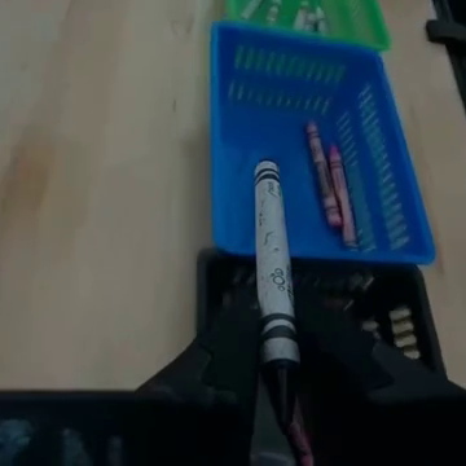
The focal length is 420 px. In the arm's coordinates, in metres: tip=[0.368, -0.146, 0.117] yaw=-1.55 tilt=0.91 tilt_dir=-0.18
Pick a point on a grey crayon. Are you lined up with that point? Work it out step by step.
Grey crayon: at (269, 259)
Spot straight below the gripper: (202, 394)
Gap right in the image ≈ -0.006 m, ignoring height (the point only appears right of the landing spot because of the viewpoint)
Gap up in the image ≈ 0.008 m
Image right, in the arm's axes = (cos(yaw), sin(yaw)) = (cos(-1.55), sin(-1.55)) = (0.021, -1.000)
Image up, in the arm's axes = (-sin(yaw), cos(yaw)) = (1.000, 0.021)
Move = gap right * image right + gap up * image up = -0.006 * (0.021, -1.000) + 0.008 * (1.000, 0.021) = (0.008, 0.006) m
Target = tip + move = (0.368, -0.146) + (0.008, 0.006) = (0.376, -0.140) m
Distance to move = sqrt(0.008^2 + 0.006^2) = 0.010 m
Lined up (within 0.02 m)? 0.010 < 0.02, so yes
